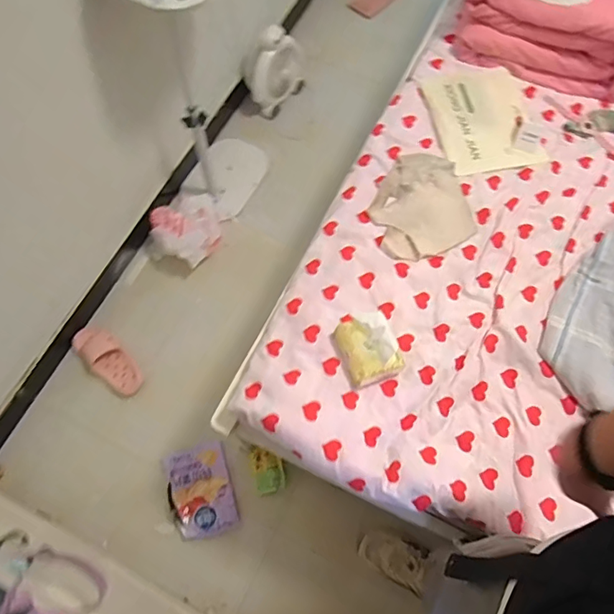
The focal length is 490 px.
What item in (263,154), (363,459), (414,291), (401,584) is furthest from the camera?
(263,154)

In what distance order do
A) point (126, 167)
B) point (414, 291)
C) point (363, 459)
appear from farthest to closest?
point (126, 167), point (414, 291), point (363, 459)

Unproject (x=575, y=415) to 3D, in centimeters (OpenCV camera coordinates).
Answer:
(50.3, 20.2, 92.2)

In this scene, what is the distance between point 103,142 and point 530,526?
1303 mm

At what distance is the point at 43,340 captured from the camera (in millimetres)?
1383

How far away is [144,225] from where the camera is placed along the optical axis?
154.1cm

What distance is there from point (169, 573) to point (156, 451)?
0.308m

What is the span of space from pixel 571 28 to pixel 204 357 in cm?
129.5

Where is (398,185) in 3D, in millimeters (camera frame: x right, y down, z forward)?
(208, -276, 1124)

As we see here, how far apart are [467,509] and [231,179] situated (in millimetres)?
1313

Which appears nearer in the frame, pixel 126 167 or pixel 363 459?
pixel 363 459

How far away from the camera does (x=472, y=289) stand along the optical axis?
1036mm

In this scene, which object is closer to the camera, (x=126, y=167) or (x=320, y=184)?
(x=126, y=167)

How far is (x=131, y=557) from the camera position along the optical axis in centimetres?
123.7

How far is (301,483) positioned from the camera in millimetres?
1312

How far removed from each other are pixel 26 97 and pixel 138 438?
2.968 feet

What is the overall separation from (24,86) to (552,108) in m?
1.265

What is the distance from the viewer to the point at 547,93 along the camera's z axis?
4.100ft

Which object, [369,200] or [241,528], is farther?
[241,528]

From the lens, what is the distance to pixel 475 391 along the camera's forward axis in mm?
930

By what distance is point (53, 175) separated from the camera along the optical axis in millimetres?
1272

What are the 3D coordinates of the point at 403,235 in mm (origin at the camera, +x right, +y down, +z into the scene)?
(210, -156, 1068)

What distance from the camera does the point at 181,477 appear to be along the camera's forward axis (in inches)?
52.23
